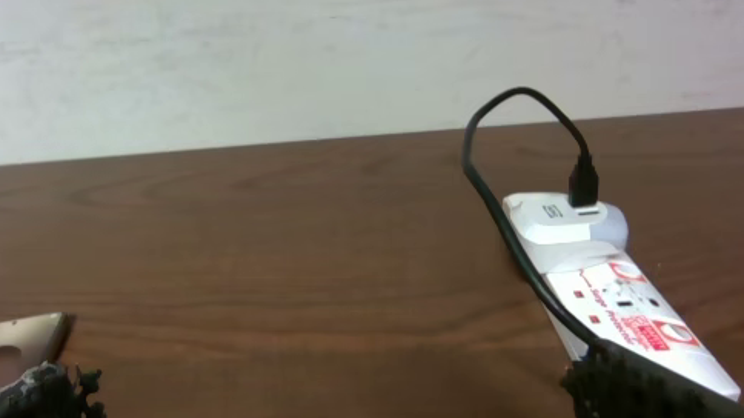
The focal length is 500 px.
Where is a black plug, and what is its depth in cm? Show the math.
Position in the image: (584, 182)
Edges: (583, 155), (583, 206)
Span in the image = 206 − 155 = 51 px
Real span ≈ 3.3 cm
Depth = focal length × real span ÷ span in the image = 500 × 3.3 ÷ 51 = 32.4 cm
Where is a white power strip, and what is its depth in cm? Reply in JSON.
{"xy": [574, 237], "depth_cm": 31.0}
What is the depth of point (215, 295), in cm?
38.0
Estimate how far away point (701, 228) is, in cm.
38.4
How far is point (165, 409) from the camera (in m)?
0.295
